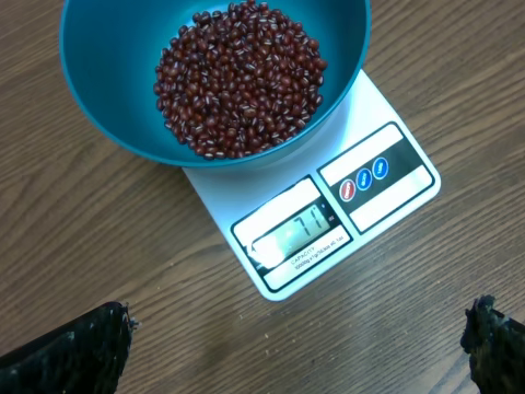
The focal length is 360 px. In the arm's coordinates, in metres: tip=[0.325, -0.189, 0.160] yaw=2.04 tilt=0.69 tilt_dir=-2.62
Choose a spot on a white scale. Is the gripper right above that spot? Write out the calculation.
White scale: pixel (300, 208)
Spot straight below the gripper: (310, 298)
Gap right in the picture ≈ -0.008 m
Gap up in the picture ≈ 0.062 m
Picture right, in the arm's axes = (cos(yaw), sin(yaw)) = (cos(2.04), sin(2.04)) = (-0.452, 0.892)
Picture up, in the arm's axes = (-sin(yaw), cos(yaw)) = (-0.892, -0.452)
Move = gap right × picture right + gap up × picture up = -0.008 × (-0.452, 0.892) + 0.062 × (-0.892, -0.452) = (-0.052, -0.035) m
Goal = tip + move = (0.325, -0.189) + (-0.052, -0.035) = (0.273, -0.224) m
Distance to move = √((-0.052)² + (-0.035)²) = 0.063 m
Lined up (within 0.02 m)? 0.063 ≥ 0.02, so no
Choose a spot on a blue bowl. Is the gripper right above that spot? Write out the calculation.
Blue bowl: pixel (116, 34)
Spot straight below the gripper: (310, 298)
Gap right in the picture ≈ -0.122 m
Gap up in the picture ≈ 0.160 m
Picture right, in the arm's axes = (cos(yaw), sin(yaw)) = (cos(2.04), sin(2.04)) = (-0.452, 0.892)
Picture up, in the arm's axes = (-sin(yaw), cos(yaw)) = (-0.892, -0.452)
Move = gap right × picture right + gap up × picture up = -0.122 × (-0.452, 0.892) + 0.160 × (-0.892, -0.452) = (-0.088, -0.181) m
Goal = tip + move = (0.325, -0.189) + (-0.088, -0.181) = (0.237, -0.370) m
Distance to move = √((-0.088)² + (-0.181)²) = 0.201 m
Lined up (within 0.02 m)? 0.201 ≥ 0.02, so no
